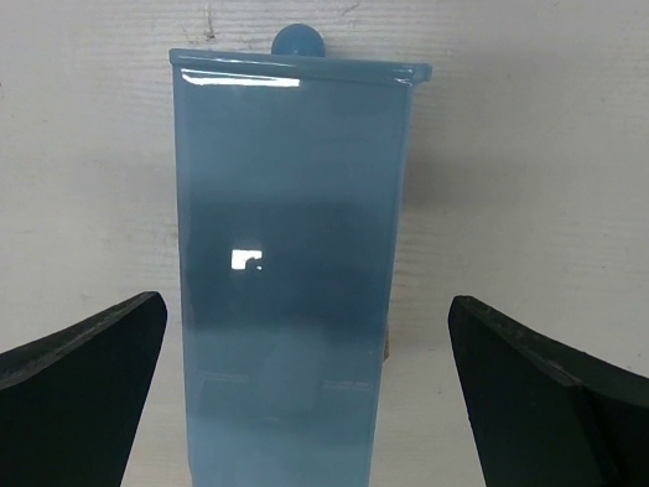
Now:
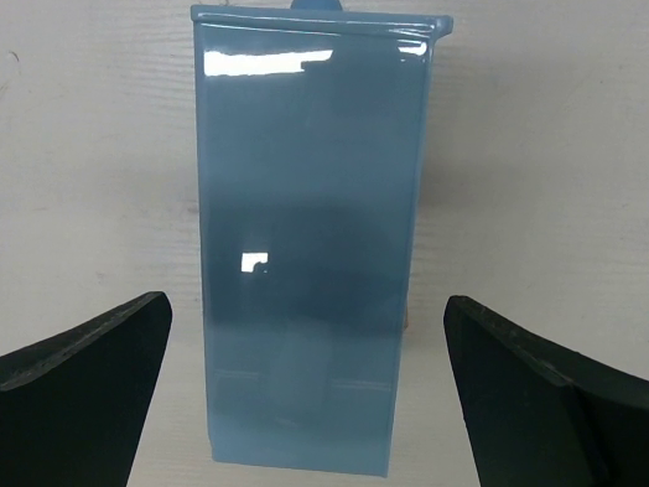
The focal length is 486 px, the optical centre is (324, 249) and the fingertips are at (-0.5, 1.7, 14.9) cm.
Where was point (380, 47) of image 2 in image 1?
[360, 91]
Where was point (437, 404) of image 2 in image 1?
[417, 417]
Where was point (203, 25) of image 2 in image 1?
[182, 69]
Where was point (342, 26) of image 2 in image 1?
[322, 73]
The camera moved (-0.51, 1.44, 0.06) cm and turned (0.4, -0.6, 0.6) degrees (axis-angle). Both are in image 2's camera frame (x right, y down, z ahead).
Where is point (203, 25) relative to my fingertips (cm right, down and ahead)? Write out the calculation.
Same point in image 1: (182, 69)
Lens distortion: small
Without the rotation = (182, 69) rotated by (-0.4, 0.6, -0.6) degrees = (186, 75)
Disparity in y = 75 − 25 = 50 px
Pixels from centre = 75 − 249 = -174 px
Depth = (focal length × move down − pixels from centre × move ahead) ÷ disparity = (486 × 1.44 − (-174) × 0.06) ÷ 50 = (699.84 − (-10.44)) ÷ 50 = 710.28 ÷ 50 = 14.2 cm
Right of the camera = (x − centre x) × depth ÷ focal length = (203 − 324) × 14.2 ÷ 486 = -3.5 cm
Down from the camera = (y − centre y) × depth ÷ focal length = (25 − 249) × 14.2 ÷ 486 = -6.5 cm
Offset = (right, down, depth) − fingertips = (-3.5, -6.5, 14.2) − (-0.5, 1.7, 14.9) = (-3.0, -8.2, -0.7) cm
Between the fingers? no
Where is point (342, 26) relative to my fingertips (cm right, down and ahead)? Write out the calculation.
Same point in image 1: (322, 73)
Lens distortion: small
Without the rotation = (322, 73) rotated by (-0.4, 0.6, -0.6) degrees = (325, 77)
Disparity in y = 77 − 26 = 51 px
Pixels from centre = 77 − 249 = -172 px
Depth = (focal length × move down − pixels from centre × move ahead) ÷ disparity = (486 × 1.44 − (-172) × 0.06) ÷ 51 = (699.84 − (-10.32)) ÷ 51 = 710.16 ÷ 51 = 13.9 cm
Right of the camera = (x − centre x) × depth ÷ focal length = (342 − 324) × 13.9 ÷ 486 = 0.5 cm
Down from the camera = (y − centre y) × depth ÷ focal length = (26 − 249) × 13.9 ÷ 486 = -6.4 cm
Offset = (right, down, depth) − fingertips = (0.5, -6.4, 13.9) − (-0.5, 1.7, 14.9) = (1.0, -8.1, -1.0) cm
Between the fingers? no
